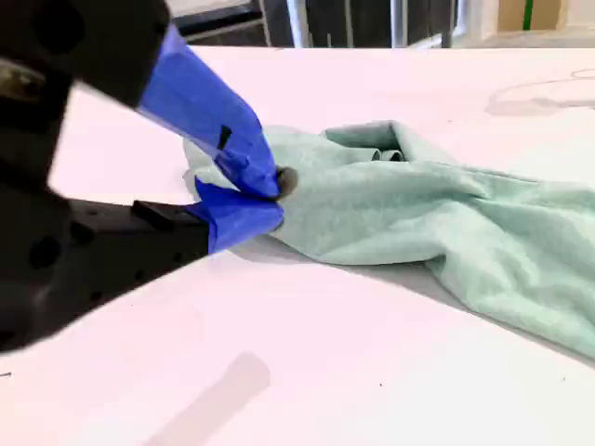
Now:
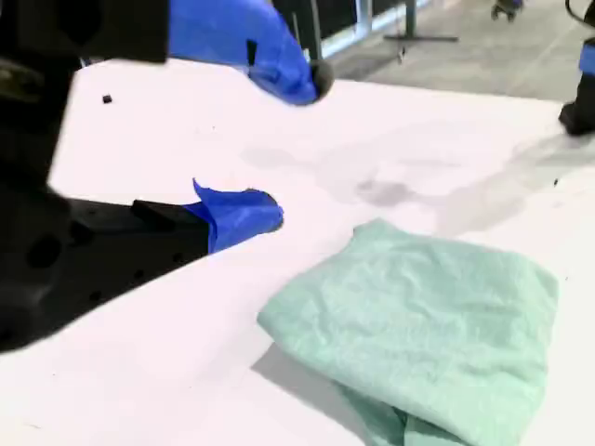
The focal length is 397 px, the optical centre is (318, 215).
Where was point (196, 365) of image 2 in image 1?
[120, 309]
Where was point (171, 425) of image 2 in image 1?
[55, 379]
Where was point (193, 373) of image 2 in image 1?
[113, 318]
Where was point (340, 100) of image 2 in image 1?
[365, 87]
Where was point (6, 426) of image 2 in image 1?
out of view
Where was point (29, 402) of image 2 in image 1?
out of view
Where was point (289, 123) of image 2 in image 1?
[306, 102]
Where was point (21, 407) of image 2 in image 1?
out of view
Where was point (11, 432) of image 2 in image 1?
out of view
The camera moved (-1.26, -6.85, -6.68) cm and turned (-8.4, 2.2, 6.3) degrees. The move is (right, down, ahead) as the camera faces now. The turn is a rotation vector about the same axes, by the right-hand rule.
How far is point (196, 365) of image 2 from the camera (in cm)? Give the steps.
In image 1: (120, 309)
Lens distortion: too large to triangulate
Depth ≈ 23.3 cm
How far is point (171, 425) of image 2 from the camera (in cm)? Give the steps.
In image 1: (55, 379)
Lens distortion: too large to triangulate
Depth ≈ 21.0 cm
